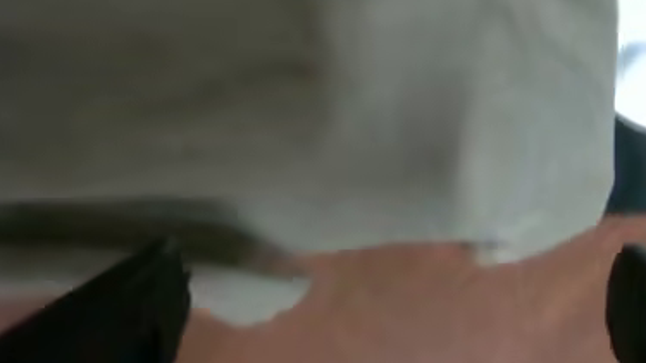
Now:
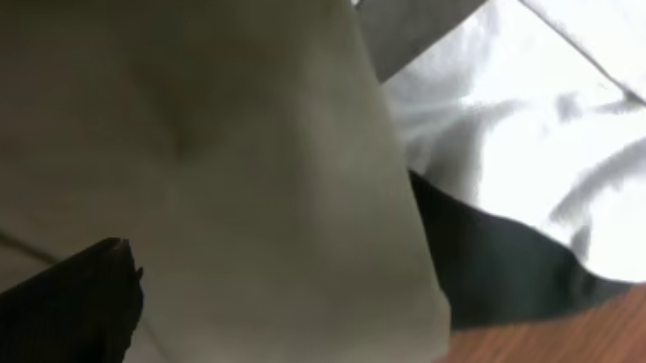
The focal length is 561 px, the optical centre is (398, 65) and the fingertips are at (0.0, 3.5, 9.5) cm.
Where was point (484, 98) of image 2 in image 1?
[644, 29]
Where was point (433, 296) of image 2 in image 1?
[605, 169]
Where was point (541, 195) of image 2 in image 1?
out of view
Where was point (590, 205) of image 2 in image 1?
out of view
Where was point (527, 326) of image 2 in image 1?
out of view
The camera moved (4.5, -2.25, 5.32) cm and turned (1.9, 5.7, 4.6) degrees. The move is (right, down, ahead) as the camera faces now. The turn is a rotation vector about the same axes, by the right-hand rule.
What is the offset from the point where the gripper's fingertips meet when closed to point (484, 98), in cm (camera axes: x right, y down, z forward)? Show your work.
Same point in image 1: (644, 29)
Lens distortion: small
Corrected for the turn = (644, 29) rotated by (-1.9, -5.7, -4.6) degrees = (577, 32)
Disparity in x = 577 - 484 = 93 px
Pixels from centre = 577 - 398 = 179 px
Depth = (focal length × move right - pixels from centre × move ahead) / disparity = (561 × 4.5 - 179 × 5.32) / 93 = (2524.5 - 952.28) / 93 = 1572.22 / 93 = 16.9 cm
Right of the camera = (x - centre x) × depth / focal length = (484 - 398) × 16.9 / 561 = 2.6 cm
Down from the camera = (y - centre y) × depth / focal length = (98 - 65) × 16.9 / 561 = 1.0 cm
Offset = (right, down, depth) - fingertips = (2.6, 1.0, 16.9) - (0.0, 3.5, 9.5) = (2.6, -2.5, 7.4) cm
Between the fingers? no
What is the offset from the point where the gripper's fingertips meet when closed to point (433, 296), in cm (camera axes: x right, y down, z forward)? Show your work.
Same point in image 1: (605, 169)
Lens distortion: small
Corrected for the turn = (605, 169) rotated by (-1.9, -5.7, -4.6) degrees = (553, 170)
Disparity in y = 170 - 296 = -126 px
Pixels from centre = 170 - 65 = 105 px
Depth = (focal length × move down - pixels from centre × move ahead) / disparity = (561 × (-2.25) - 105 × 5.32) / (-126) = (-1262.25 - 558.6) / (-126) = -1820.85 / (-126) = 14.5 cm
Right of the camera = (x - centre x) × depth / focal length = (433 - 398) × 14.5 / 561 = 0.9 cm
Down from the camera = (y - centre y) × depth / focal length = (296 - 65) × 14.5 / 561 = 6.0 cm
Offset = (right, down, depth) - fingertips = (0.9, 6.0, 14.5) - (0.0, 3.5, 9.5) = (0.9, 2.5, 5.0) cm
Between the fingers? no
